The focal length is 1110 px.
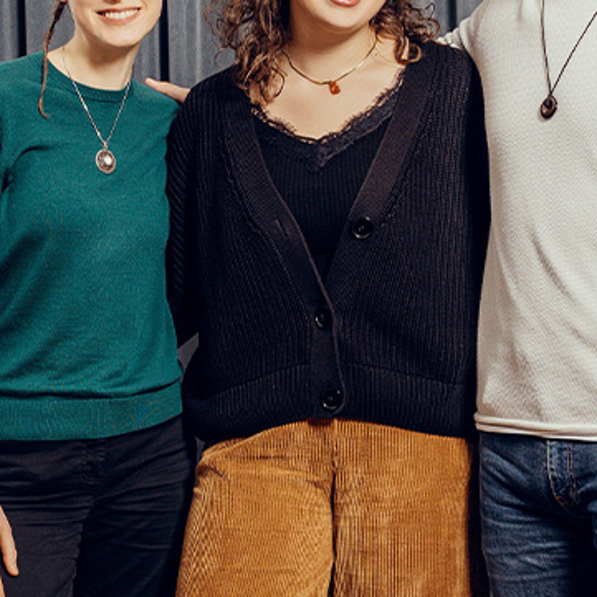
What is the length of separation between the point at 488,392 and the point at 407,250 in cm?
21

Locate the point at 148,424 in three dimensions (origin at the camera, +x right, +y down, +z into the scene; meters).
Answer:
(-0.20, 0.17, 1.51)

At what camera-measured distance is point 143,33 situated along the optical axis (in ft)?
4.93

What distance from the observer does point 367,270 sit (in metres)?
1.43

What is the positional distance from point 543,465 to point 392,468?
18 cm

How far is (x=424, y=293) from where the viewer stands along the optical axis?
1.45 meters

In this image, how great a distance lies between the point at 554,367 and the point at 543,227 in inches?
6.8

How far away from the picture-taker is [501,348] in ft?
4.74

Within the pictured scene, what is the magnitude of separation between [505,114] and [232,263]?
1.33ft

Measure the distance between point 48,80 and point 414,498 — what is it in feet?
2.42

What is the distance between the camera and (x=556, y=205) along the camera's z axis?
1.39m

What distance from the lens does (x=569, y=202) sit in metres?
1.39

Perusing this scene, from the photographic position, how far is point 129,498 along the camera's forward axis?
1.52 m

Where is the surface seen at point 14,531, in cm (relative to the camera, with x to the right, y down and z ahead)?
(-38, 31, 148)

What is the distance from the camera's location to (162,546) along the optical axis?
1.54 m

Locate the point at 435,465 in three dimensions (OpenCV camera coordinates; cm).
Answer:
(17, 21, 146)

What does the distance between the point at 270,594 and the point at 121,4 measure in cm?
80

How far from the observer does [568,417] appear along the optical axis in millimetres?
1399
